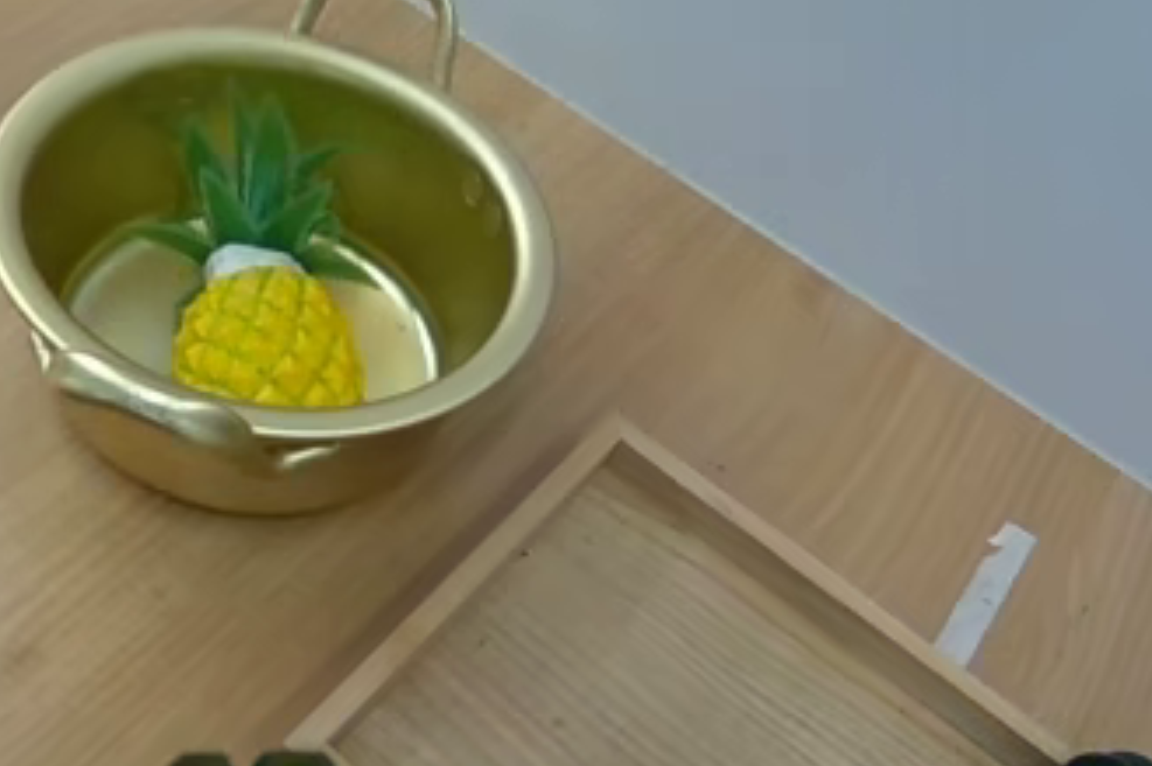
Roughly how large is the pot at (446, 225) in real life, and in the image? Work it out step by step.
True span: about 15.8 cm
Edges: (177, 32), (378, 483)
Span in pixels = sqrt((378 - 177)^2 + (483 - 32)^2) = 494 px
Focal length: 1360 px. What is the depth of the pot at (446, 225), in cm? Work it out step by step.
Depth = focal length * true span / span in pixels = 1360 * 15.8 / 494 = 43.5 cm
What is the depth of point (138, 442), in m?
0.374
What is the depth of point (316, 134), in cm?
45.1
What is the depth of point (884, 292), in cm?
52.0
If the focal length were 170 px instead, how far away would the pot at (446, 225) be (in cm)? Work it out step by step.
Depth = focal length * true span / span in pixels = 170 * 15.8 / 494 = 5.4 cm
